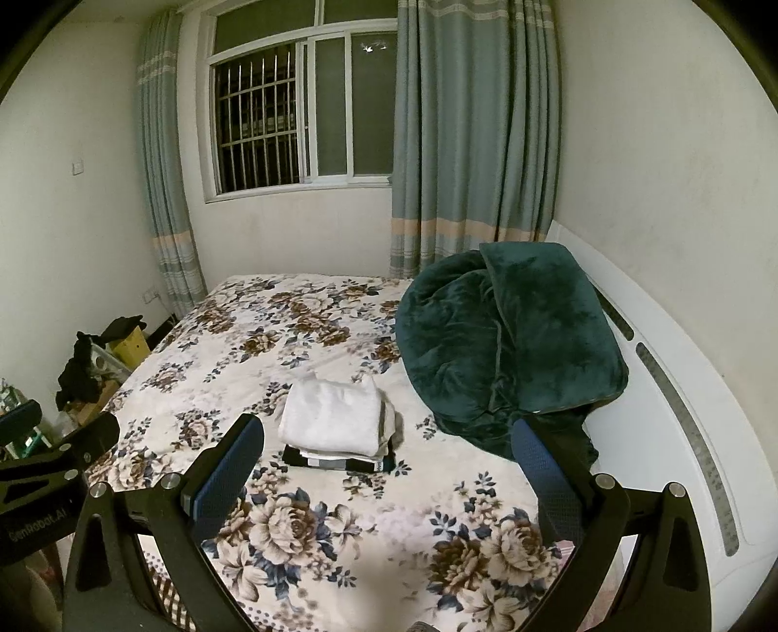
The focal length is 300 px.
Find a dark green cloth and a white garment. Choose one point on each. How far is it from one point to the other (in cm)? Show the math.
Dark green cloth: pixel (503, 332), depth ≈ 88.4 cm
White garment: pixel (325, 415), depth ≈ 69.2 cm
Difference in the image plane ≈ 55.3 cm
Depth difference = 88.4 - 69.2 = 19.2 cm
Total distance = √(difference in the image plane² + depth difference²) = √(55.3² + 19.2²) = 58.5 cm
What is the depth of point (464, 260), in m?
1.04
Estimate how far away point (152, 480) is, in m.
0.58
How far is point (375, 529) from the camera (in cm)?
57.2
